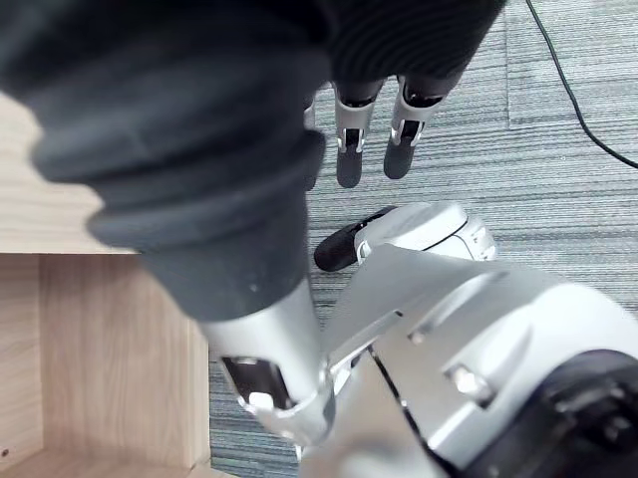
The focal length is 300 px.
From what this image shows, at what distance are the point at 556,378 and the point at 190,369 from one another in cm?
60.6

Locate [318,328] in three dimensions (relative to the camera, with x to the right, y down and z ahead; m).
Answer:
(0.002, 0.020, 0.076)

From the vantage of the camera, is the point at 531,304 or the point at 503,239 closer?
the point at 531,304

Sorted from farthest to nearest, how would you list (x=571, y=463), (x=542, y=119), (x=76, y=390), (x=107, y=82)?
(x=76, y=390)
(x=542, y=119)
(x=571, y=463)
(x=107, y=82)

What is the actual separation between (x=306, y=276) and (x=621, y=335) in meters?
0.100

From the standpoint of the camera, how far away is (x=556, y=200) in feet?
1.650

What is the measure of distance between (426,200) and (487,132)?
0.504 ft

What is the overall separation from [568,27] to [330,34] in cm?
71.5

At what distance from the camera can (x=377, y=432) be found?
8.9 centimetres

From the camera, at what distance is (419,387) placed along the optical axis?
91mm

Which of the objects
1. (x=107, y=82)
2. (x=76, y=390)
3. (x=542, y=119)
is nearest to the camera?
(x=107, y=82)

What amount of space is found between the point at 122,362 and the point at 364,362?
638 mm

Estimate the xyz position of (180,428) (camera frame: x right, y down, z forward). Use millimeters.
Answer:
(-242, 335, 562)

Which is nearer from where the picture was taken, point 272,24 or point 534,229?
point 272,24

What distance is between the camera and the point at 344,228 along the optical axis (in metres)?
0.550

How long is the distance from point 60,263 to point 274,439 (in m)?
0.561

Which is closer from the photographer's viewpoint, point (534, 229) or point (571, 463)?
point (571, 463)

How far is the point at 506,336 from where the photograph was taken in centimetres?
8.7

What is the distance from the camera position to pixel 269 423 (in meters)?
0.080

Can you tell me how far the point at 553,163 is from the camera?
50.4 centimetres

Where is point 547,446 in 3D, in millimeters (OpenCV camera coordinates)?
(59, 49, 74)

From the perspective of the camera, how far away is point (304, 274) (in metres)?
0.066

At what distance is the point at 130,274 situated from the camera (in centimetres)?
58.6
